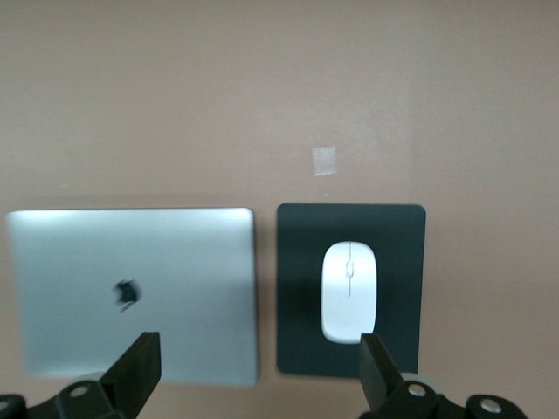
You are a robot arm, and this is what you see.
(1) does pixel (x=74, y=304) exceed 20 cm in distance from the camera
Return JSON.
Solution: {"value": true}
(2) Depth estimate for pixel (x=221, y=335), please. In centimeters, please. Return JSON.
Solution: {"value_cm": 39.4}
(3) Find the distance between pixel (x=84, y=257) and the camera. In centimeters, please. Return JSON.
Solution: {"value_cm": 40.2}
(4) Guess how far pixel (x=345, y=147) is from the lens. In centimeters, please. Return JSON.
Solution: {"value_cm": 36.8}
(5) Does pixel (x=283, y=278) lie beyond 30 cm of the camera? Return JSON.
Solution: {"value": true}
